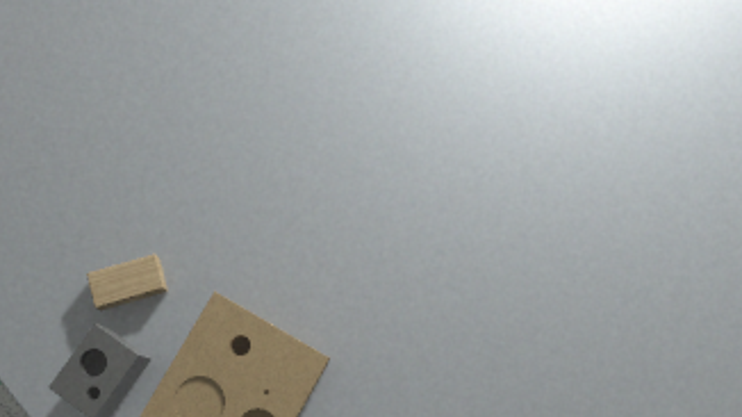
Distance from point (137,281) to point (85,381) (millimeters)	112
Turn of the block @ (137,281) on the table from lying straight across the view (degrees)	17
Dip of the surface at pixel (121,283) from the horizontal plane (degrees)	1
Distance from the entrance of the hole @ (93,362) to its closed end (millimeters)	17
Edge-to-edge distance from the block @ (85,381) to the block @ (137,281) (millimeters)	20
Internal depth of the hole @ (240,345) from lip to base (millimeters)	22
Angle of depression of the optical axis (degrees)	78
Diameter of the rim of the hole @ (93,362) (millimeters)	25
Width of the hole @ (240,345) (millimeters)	19
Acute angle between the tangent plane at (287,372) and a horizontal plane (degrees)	0
